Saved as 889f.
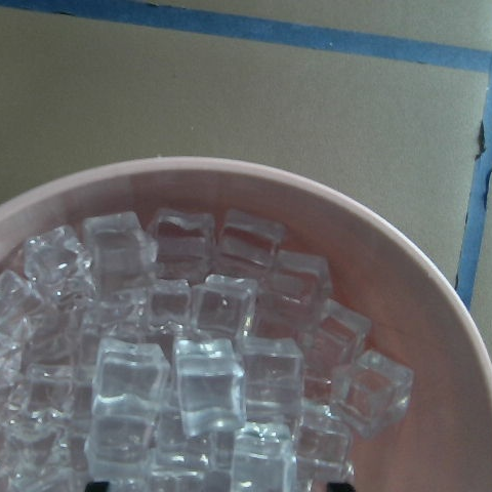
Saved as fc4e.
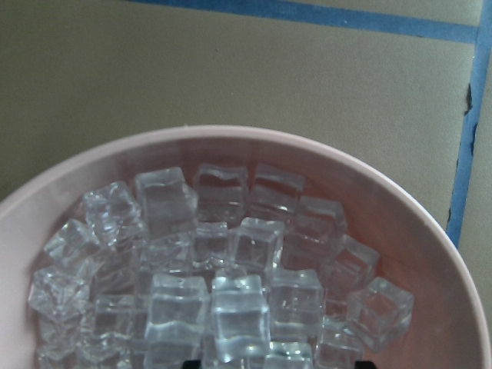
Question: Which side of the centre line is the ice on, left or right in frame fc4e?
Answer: right

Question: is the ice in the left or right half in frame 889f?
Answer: right

